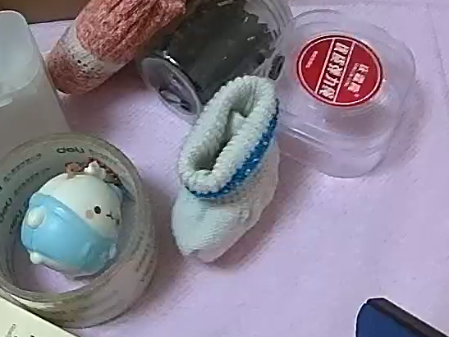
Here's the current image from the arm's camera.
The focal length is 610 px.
[request] Assuming grippers parked at each side edge of the image and the closer one picks things up, will the right gripper pick up the tape?
A: yes B: no
[reply] B
[request] Could the gripper sweep through the whole right half of the photo and hit the tape?
A: yes B: no
[reply] B
